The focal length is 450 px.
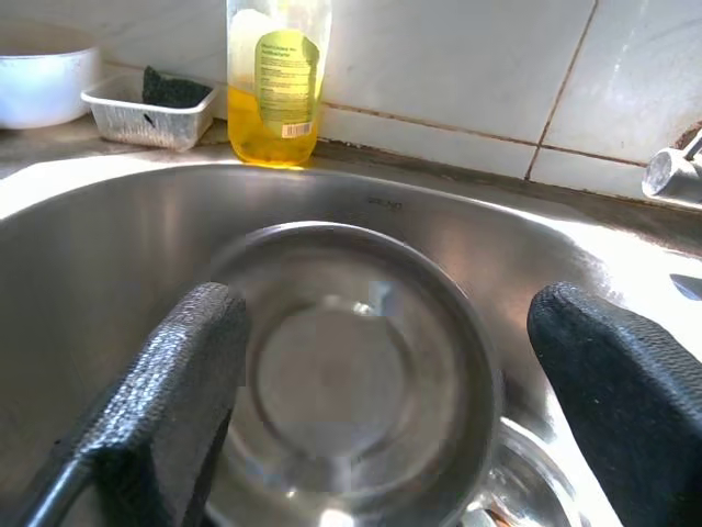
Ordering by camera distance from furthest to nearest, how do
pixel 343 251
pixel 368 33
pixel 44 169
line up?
pixel 368 33
pixel 44 169
pixel 343 251

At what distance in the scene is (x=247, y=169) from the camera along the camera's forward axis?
1.147 feet

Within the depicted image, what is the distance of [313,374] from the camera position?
194 mm

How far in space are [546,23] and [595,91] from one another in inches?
2.69

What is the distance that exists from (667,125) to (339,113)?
27.2 centimetres

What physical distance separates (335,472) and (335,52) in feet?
1.04

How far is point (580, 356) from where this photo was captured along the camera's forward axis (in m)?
0.08

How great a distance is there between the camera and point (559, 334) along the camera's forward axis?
0.09 meters

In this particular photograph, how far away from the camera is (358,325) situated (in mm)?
201

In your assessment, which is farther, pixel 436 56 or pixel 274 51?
pixel 436 56

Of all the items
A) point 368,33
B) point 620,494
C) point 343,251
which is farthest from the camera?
point 368,33

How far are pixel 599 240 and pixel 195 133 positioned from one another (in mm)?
324

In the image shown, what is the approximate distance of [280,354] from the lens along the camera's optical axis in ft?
0.64

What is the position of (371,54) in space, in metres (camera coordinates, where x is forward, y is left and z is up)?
(0.364, -0.017, 0.170)

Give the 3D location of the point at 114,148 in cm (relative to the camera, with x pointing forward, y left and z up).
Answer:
(33.5, 17.8, 8.5)

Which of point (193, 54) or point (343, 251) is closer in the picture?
point (343, 251)

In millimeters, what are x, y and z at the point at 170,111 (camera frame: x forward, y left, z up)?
(328, 133, 111)

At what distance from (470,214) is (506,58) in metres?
0.13

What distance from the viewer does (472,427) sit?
20.6cm

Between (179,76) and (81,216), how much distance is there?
6.75 inches

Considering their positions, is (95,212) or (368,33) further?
(368,33)

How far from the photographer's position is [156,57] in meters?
0.39

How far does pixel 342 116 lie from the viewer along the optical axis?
396mm
